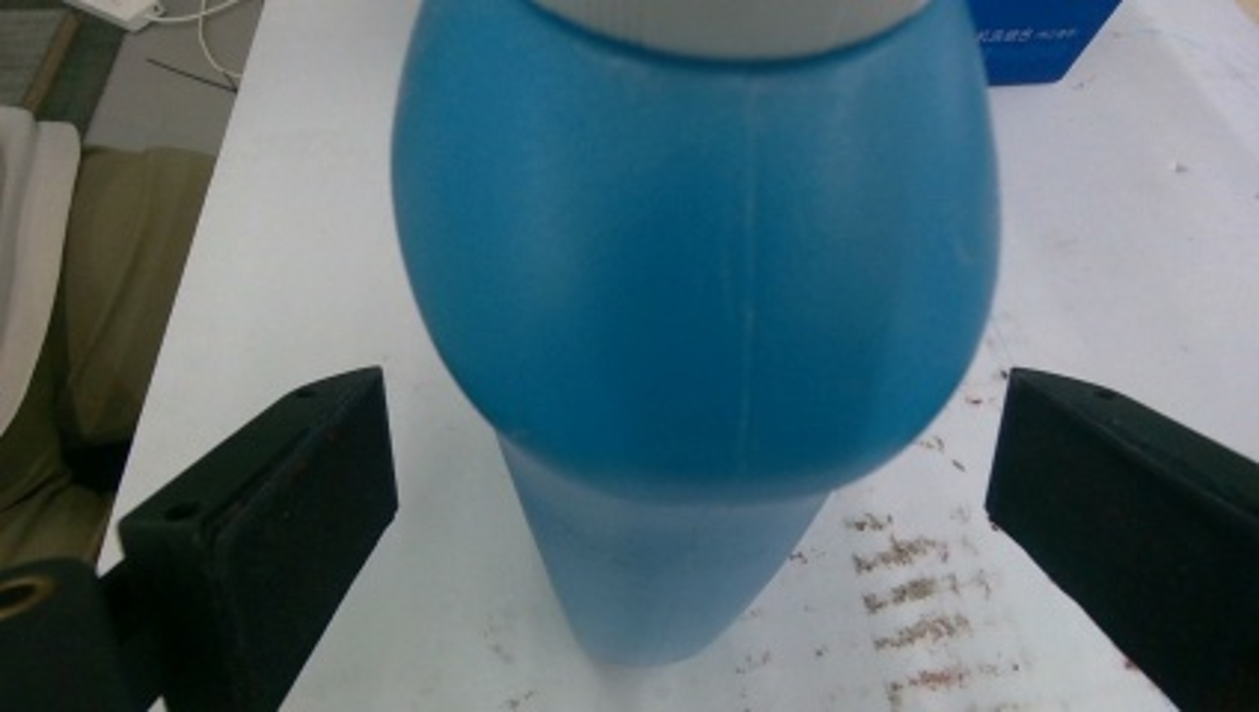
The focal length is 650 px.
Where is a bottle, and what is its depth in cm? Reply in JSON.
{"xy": [699, 268], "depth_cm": 3.9}
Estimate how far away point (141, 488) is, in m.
0.20
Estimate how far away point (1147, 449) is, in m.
0.07
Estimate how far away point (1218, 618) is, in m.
0.06
